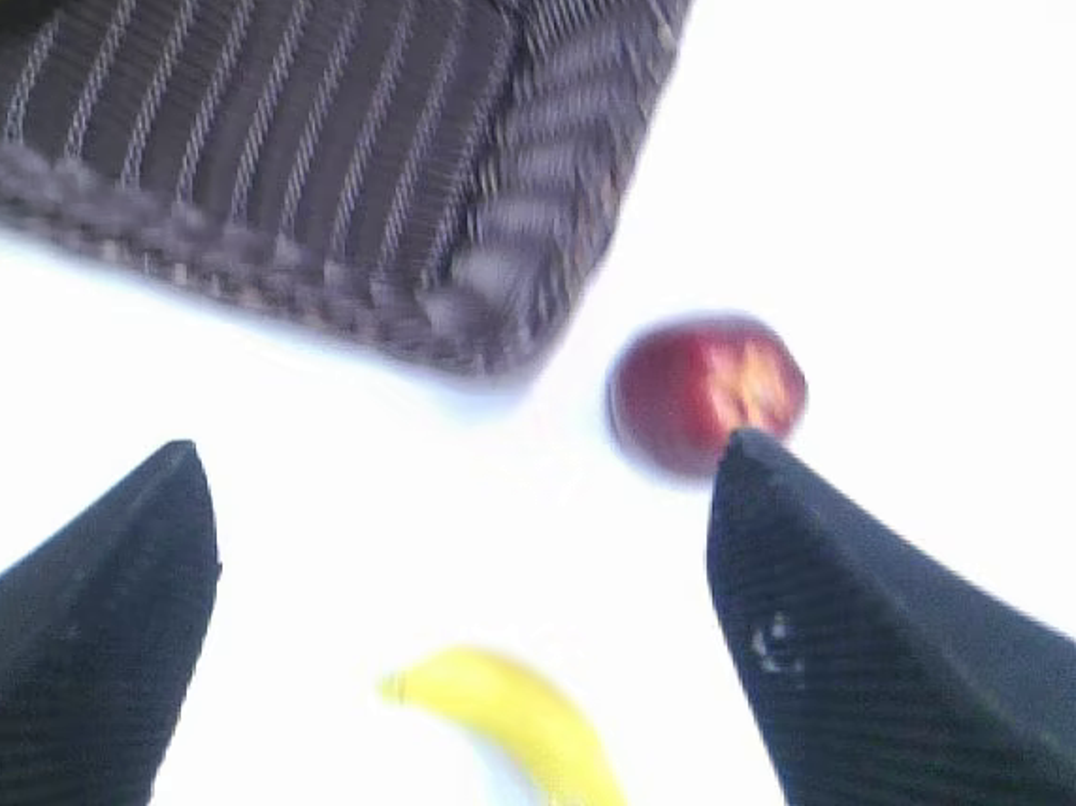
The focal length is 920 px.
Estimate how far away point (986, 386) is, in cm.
40.4
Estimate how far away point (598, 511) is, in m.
0.383
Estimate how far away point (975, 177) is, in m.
0.402
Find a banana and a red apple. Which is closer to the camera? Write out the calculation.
Banana: pixel (504, 720), depth ≈ 36.2 cm
Red apple: pixel (707, 392), depth ≈ 32.5 cm
Depths: 32.5 < 36.2
Closer to the camera: red apple
